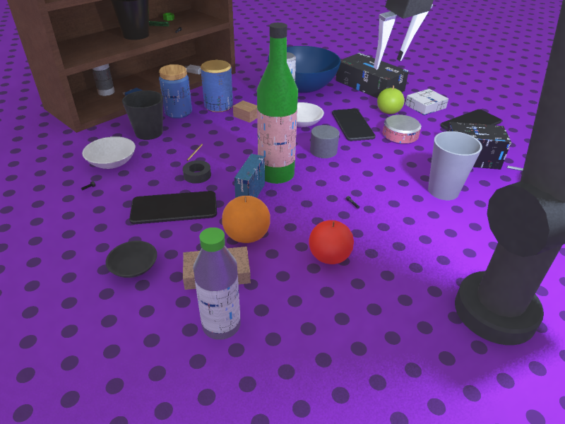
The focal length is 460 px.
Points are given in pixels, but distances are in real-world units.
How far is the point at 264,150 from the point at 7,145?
594mm

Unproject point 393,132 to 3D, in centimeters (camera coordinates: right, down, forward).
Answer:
(25.5, -18.2, 105.0)

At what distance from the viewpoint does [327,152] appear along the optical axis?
1001 millimetres

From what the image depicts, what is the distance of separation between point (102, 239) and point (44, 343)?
8.37 inches

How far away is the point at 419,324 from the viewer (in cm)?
67.2

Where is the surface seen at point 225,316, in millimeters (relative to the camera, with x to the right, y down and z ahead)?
(-76, 140, 615)

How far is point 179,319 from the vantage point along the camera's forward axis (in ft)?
2.202

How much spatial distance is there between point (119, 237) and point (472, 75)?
112.8 cm

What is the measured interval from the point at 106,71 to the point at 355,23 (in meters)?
0.985

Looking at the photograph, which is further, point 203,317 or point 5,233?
point 5,233

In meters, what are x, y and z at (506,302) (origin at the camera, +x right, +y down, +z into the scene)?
(0.306, 0.124, 0.626)

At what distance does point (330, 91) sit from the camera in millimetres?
1273

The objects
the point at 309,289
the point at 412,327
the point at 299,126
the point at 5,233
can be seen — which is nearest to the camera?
the point at 412,327

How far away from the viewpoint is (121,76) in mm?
1278

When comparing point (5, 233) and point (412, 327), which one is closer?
point (412, 327)

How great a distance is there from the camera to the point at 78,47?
1.087m

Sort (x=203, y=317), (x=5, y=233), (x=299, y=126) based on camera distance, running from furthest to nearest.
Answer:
1. (x=299, y=126)
2. (x=5, y=233)
3. (x=203, y=317)

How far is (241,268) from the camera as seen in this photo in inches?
28.11

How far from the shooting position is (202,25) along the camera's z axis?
122.6 cm

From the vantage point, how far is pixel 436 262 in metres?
0.771

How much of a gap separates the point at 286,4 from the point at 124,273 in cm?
154.1

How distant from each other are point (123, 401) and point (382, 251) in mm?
460
